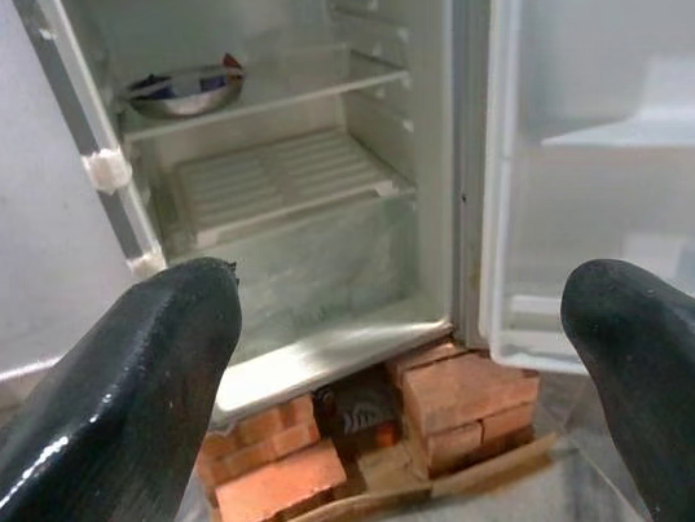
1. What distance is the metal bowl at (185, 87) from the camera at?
That's 65.1 cm.
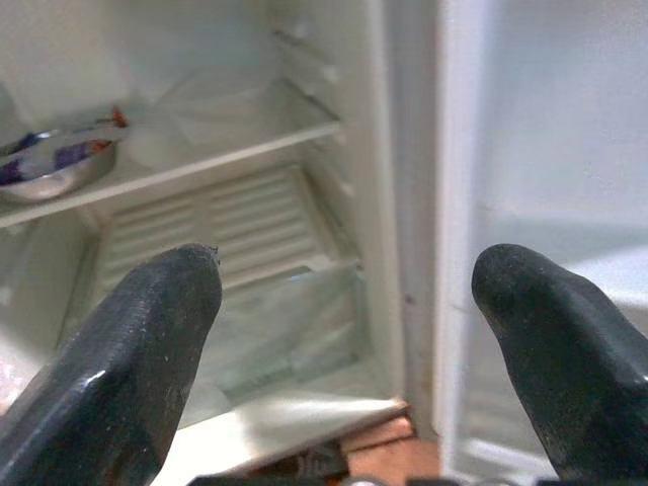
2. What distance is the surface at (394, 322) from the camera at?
That's 48.4 cm.
